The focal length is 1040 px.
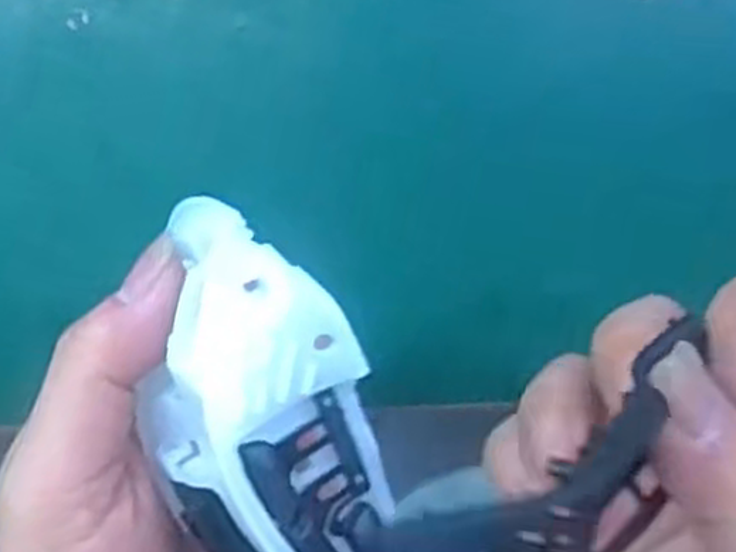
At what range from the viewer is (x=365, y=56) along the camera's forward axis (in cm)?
34.8

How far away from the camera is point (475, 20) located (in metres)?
0.35

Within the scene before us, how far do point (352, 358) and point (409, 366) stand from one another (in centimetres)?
11.4

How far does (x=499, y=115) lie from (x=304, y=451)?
153 millimetres

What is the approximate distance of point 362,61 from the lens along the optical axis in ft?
1.14

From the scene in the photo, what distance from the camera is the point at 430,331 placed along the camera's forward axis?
13.74 inches

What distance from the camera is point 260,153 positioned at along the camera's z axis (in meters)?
0.35

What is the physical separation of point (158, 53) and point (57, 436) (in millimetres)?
151

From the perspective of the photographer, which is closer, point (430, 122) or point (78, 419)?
point (78, 419)

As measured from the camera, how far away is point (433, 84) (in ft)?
1.14

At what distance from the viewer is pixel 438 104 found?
0.35 metres

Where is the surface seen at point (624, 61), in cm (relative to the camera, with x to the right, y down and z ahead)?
(8.8, -7.4, 35.1)

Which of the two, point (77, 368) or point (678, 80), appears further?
point (678, 80)

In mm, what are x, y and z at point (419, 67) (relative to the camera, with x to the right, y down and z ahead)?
(17, -71, 348)

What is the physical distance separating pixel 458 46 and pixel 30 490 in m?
0.20

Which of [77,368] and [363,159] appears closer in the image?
[77,368]

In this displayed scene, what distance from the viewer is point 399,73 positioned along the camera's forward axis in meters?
0.35

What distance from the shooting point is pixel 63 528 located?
24.2cm

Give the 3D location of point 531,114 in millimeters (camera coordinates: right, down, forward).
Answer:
(55, -55, 348)

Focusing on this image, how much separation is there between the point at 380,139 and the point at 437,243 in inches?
1.57
